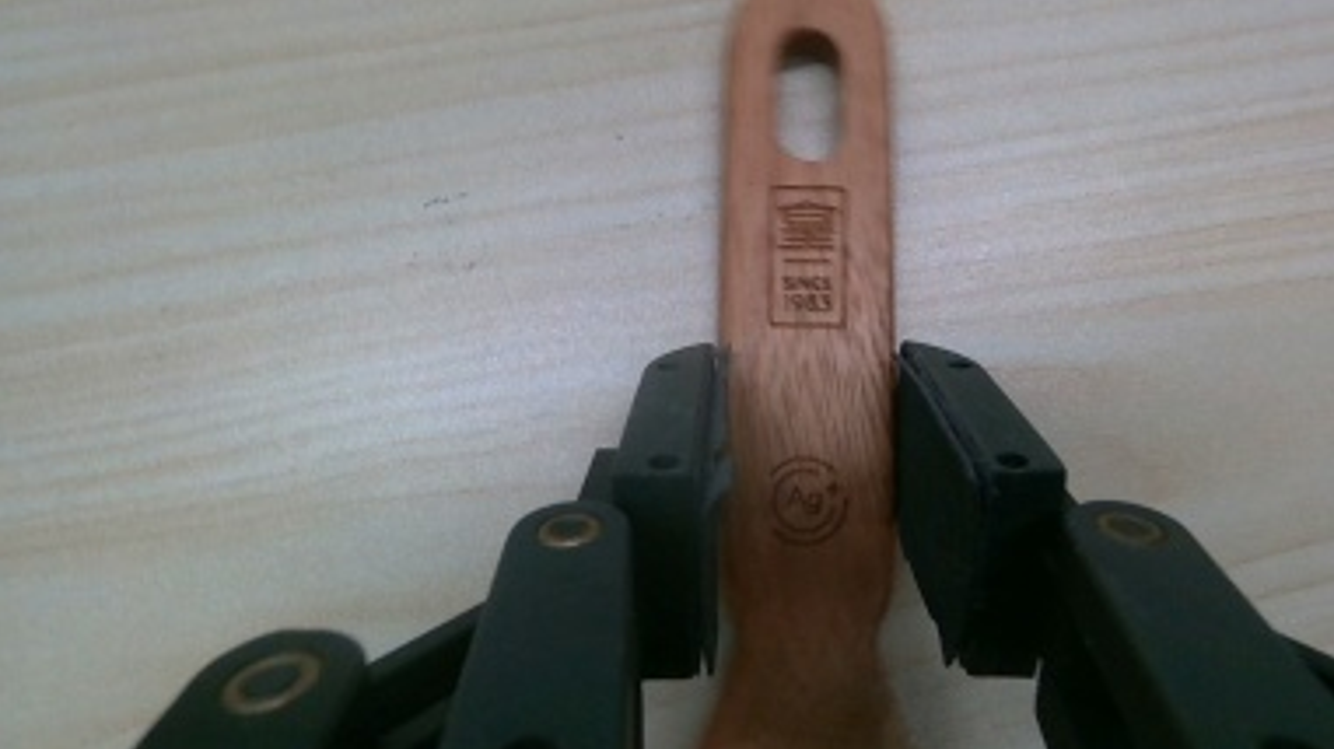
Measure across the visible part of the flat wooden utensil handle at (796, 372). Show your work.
True size ≈ 1.9 cm
Opposite edges: (730, 372), (891, 372)
Apparent size = 891 - 730 = 161 px
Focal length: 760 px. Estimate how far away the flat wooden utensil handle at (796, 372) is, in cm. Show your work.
Depth = focal length * true size / apparent size = 760 * 1.9 / 161 = 9.0 cm
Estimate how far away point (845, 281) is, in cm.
9.3
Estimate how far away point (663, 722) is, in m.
0.094
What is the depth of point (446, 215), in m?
0.116
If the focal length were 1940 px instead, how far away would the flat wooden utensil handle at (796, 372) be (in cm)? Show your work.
Depth = focal length * true size / apparent size = 1940 * 1.9 / 161 = 22.9 cm
